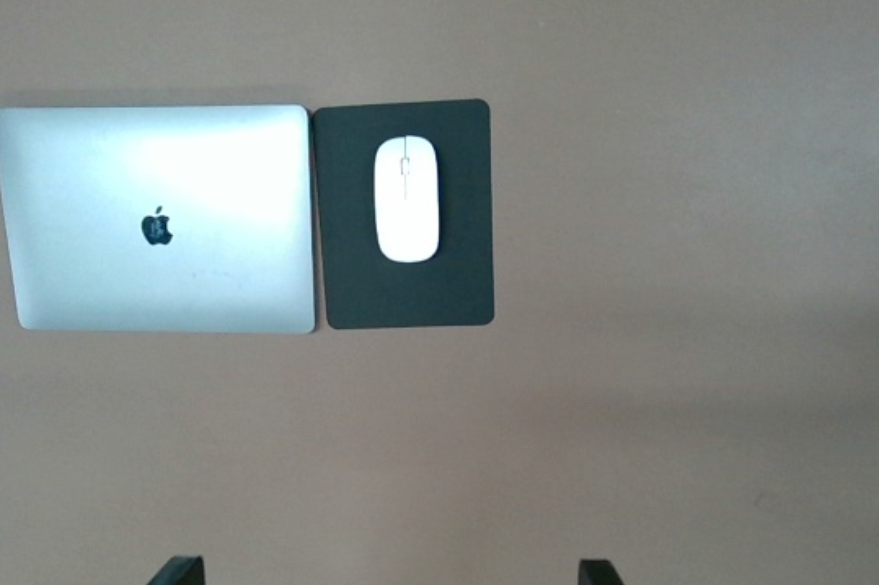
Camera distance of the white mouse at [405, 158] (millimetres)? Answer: Approximately 582 mm.
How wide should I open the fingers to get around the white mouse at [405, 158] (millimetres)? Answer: The white mouse at [405, 158]: about 58 mm.
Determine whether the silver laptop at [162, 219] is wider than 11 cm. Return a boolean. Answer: True
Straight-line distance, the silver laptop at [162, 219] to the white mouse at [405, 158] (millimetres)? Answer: Around 241 mm, point to point.
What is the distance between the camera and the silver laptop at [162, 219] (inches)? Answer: Roughly 23.8 in from the viewpoint.
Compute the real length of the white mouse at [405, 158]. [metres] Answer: close to 0.113 m
